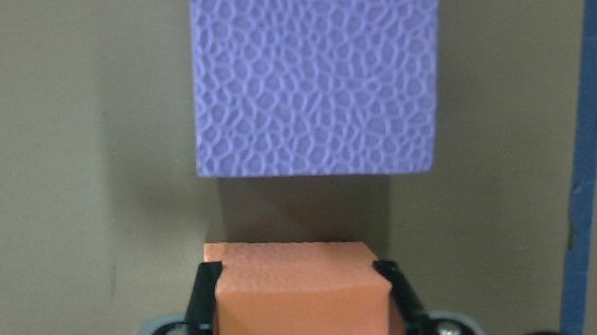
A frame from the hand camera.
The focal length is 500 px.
Right now, the orange block is 23 mm from the gripper tips.
